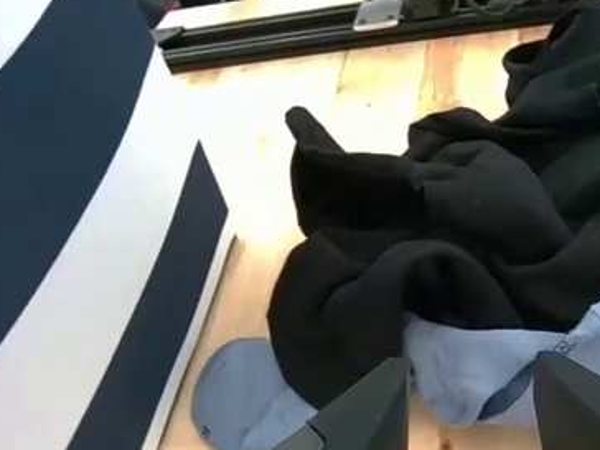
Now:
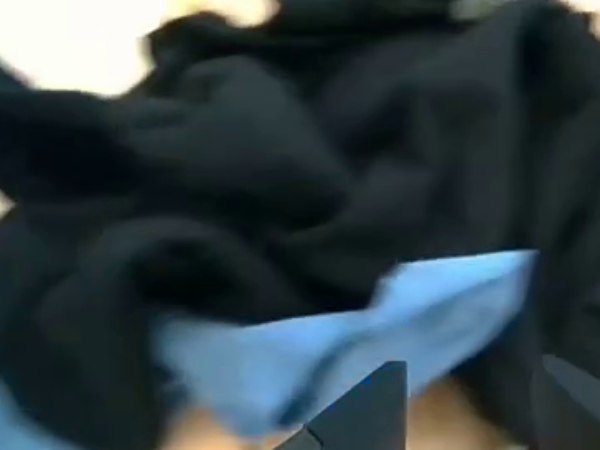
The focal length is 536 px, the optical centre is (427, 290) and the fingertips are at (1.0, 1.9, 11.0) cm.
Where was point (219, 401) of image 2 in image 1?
[436, 395]
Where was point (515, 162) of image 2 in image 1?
out of view
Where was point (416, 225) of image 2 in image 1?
out of view
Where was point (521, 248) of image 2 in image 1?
out of view
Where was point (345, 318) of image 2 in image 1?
[549, 336]
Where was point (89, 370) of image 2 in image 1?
[353, 349]
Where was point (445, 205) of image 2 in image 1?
out of view
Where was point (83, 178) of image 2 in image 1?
[373, 214]
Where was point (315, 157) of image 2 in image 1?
[543, 212]
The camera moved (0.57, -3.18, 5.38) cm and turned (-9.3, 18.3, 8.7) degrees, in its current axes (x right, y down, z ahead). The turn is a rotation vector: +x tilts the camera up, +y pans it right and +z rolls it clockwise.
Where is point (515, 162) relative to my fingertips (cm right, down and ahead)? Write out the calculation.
Match in image 1: out of view, so can't triangulate
Estimated depth ≈ 22.0 cm
Right of the camera = (x − centre x) × depth ÷ focal length = (515 − 427) × 22.0 ÷ 536 = 3.6 cm
Down from the camera = (y − centre y) × depth ÷ focal length = (162 − 290) × 22.0 ÷ 536 = -5.3 cm
From the fingertips = (right, down, depth) − fingertips = (3.6, -5.3, 22.0) − (1.0, 1.9, 11.0) = (2.6, -7.2, 11.0) cm
Would closing now pinch that exact spot? no
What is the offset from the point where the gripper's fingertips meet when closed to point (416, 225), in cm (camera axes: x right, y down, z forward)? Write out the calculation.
Match in image 1: out of view, so can't triangulate
Estimated depth ≈ 20.4 cm
Right of the camera = (x − centre x) × depth ÷ focal length = (416 − 427) × 20.4 ÷ 536 = -0.4 cm
Down from the camera = (y − centre y) × depth ÷ focal length = (225 − 290) × 20.4 ÷ 536 = -2.5 cm
From the fingertips = (right, down, depth) − fingertips = (-0.4, -2.5, 20.4) − (1.0, 1.9, 11.0) = (-1.4, -4.4, 9.4) cm
Would closing now pinch that exact spot? no
